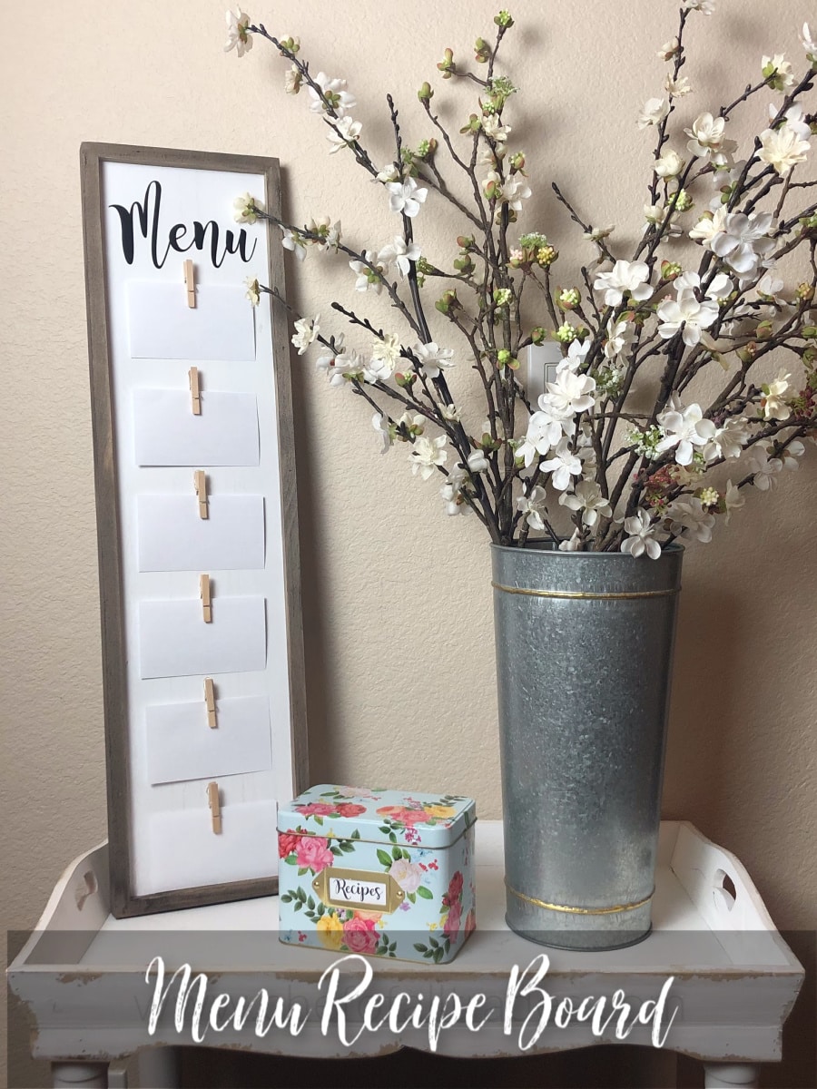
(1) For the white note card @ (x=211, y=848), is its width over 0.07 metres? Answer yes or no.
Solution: yes
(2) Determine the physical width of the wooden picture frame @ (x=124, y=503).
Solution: The estimated width of the wooden picture frame @ (x=124, y=503) is 0.20 metres.
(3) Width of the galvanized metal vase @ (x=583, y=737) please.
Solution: Side to side, the width of the galvanized metal vase @ (x=583, y=737) is about 0.15 metres.
